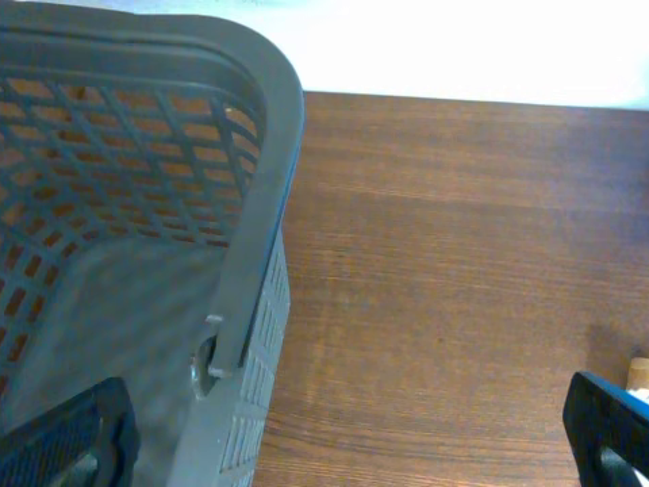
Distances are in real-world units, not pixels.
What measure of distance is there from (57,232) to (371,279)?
318 mm

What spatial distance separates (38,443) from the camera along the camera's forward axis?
0.07 m

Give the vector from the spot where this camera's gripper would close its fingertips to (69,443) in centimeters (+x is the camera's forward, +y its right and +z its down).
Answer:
(-1.4, -5.1, 0.2)

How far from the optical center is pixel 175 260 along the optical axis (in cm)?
47.8

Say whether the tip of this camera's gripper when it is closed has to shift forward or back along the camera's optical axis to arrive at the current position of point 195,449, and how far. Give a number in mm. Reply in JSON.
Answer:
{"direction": "forward", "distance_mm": 59}

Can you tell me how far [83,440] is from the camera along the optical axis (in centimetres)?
8.5

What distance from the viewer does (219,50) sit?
0.22 meters

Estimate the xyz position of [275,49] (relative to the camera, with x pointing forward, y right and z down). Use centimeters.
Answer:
(21.7, -2.4, -9.5)

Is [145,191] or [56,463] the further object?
[145,191]

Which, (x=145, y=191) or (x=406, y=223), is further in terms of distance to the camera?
(x=406, y=223)

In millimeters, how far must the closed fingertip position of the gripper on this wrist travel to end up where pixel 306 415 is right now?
341

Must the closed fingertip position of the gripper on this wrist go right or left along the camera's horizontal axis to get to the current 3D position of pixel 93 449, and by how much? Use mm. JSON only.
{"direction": "left", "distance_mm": 50}

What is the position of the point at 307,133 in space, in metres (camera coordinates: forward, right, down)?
(0.550, -0.020, -0.137)

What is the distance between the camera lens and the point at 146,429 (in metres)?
0.41

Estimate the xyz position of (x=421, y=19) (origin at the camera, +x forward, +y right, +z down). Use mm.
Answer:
(461, 104, -239)

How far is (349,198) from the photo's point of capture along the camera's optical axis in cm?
50.5

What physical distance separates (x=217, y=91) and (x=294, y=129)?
7.2 centimetres

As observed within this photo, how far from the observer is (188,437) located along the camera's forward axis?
0.15m

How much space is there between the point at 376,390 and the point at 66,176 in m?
0.34

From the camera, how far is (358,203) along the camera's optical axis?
0.50 meters

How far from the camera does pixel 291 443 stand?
0.40m

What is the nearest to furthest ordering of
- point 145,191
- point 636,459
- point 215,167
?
point 636,459 → point 215,167 → point 145,191

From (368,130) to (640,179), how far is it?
1.059ft

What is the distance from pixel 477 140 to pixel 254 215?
1.386 feet

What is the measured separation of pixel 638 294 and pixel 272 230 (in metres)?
0.43

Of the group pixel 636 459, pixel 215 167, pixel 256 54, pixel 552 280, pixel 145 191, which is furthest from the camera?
pixel 552 280

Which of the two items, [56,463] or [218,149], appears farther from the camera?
[218,149]
